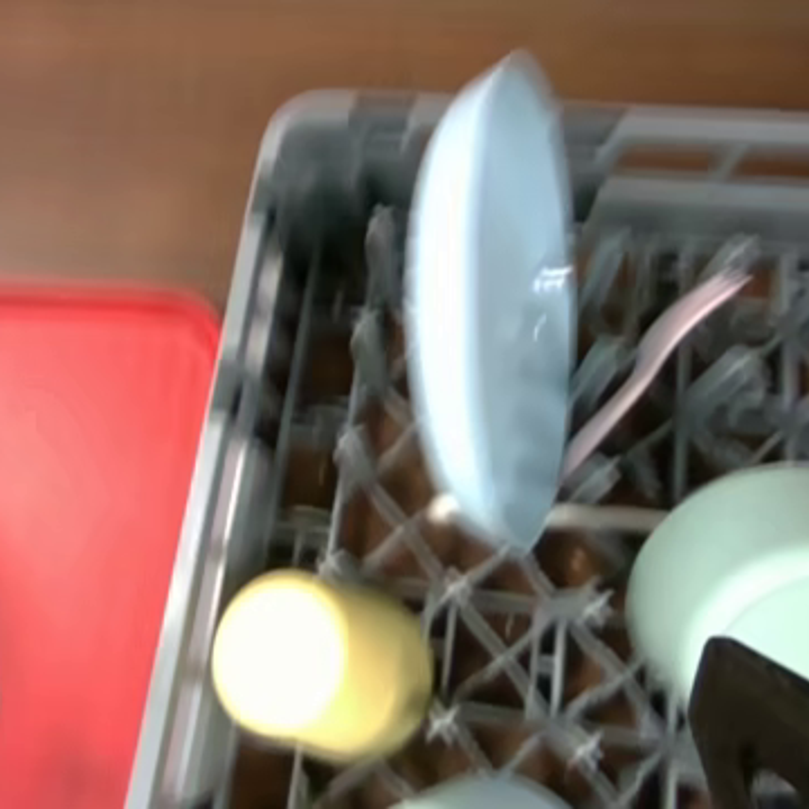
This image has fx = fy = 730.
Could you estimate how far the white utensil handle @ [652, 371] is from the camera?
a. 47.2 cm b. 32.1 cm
b.
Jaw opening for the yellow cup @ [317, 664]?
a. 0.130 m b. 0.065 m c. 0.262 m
b.
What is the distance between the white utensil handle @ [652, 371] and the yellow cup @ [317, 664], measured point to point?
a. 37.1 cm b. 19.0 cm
b.
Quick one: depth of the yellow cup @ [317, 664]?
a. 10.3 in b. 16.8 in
a.
